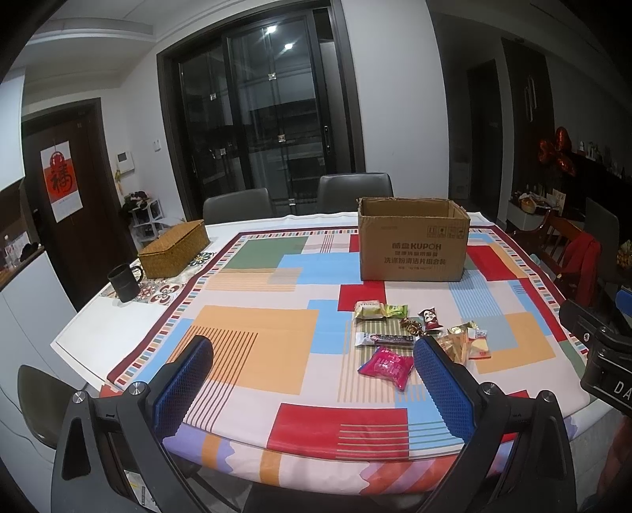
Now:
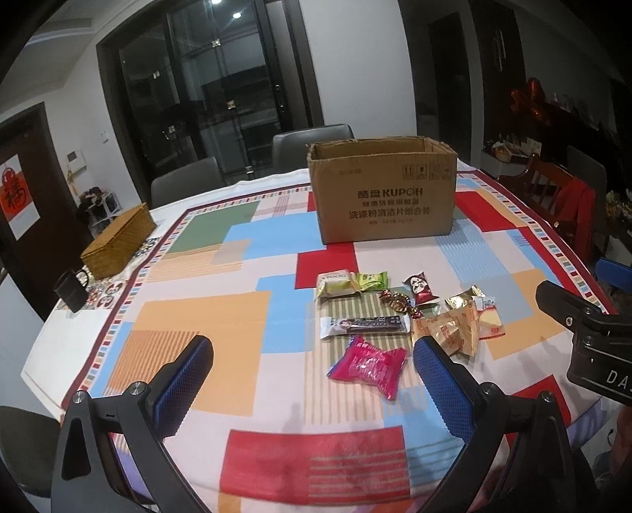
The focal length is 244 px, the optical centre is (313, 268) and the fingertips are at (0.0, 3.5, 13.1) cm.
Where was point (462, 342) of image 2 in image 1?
[454, 355]
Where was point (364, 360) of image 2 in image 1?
[385, 361]
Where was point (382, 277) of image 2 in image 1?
[404, 308]
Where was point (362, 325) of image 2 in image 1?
[386, 339]
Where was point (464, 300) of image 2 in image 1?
[462, 330]
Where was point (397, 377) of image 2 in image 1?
[407, 375]
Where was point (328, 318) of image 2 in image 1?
[361, 333]
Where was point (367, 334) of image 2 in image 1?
[389, 346]
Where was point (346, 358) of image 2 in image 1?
[372, 359]
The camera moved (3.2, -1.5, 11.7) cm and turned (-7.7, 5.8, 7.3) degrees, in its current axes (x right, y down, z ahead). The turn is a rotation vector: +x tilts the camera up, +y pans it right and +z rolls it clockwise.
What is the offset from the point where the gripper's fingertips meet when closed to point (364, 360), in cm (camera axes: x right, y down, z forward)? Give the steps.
Match in image 1: (385, 361)
Lens distortion: too large to triangulate
Depth: about 22.2 cm
Right of the camera: about 5.0 cm
Down from the camera: about 9.0 cm
From the fingertips = (right, down, depth) - fingertips = (5.0, 9.0, 22.2) - (0.0, 3.5, 13.1) = (5.0, 5.5, 9.1) cm
Would closing now pinch that exact spot? no
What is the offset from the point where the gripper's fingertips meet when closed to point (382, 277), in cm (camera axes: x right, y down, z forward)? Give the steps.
Match in image 1: (404, 308)
Lens distortion: too large to triangulate
Depth: about 32.3 cm
Right of the camera: about 9.5 cm
Down from the camera: about 1.2 cm
From the fingertips = (right, down, depth) - fingertips = (9.5, 1.2, 32.3) - (0.0, 3.5, 13.1) = (9.5, -2.3, 19.2) cm
Would closing now pinch that exact spot? no
